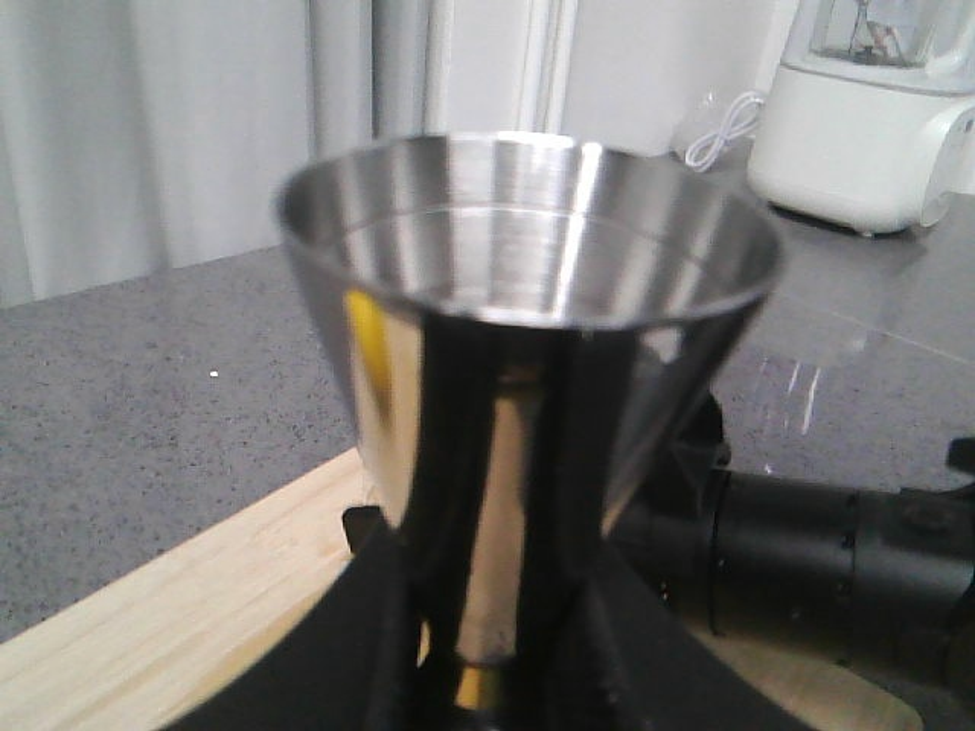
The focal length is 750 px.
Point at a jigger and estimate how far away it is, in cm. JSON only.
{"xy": [529, 300], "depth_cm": 10.7}
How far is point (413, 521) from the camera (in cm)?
7.5
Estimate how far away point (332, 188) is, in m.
0.090
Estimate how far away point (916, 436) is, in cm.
50.3
